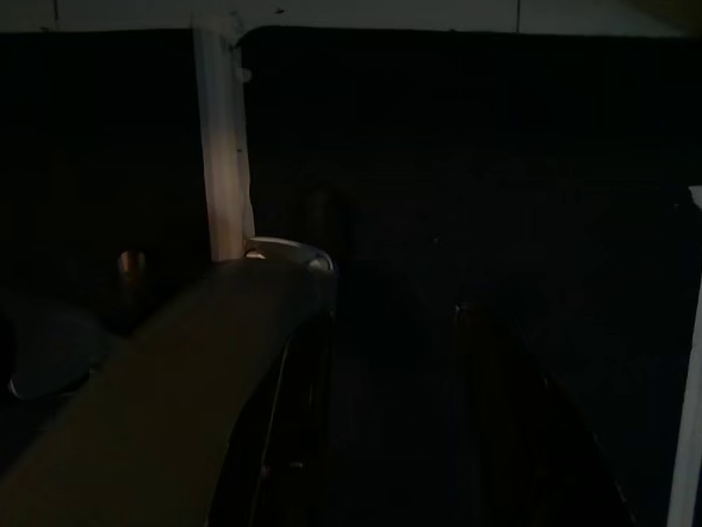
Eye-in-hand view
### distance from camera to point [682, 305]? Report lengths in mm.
~670 mm

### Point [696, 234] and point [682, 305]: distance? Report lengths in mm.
~102 mm

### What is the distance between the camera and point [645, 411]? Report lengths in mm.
~702 mm

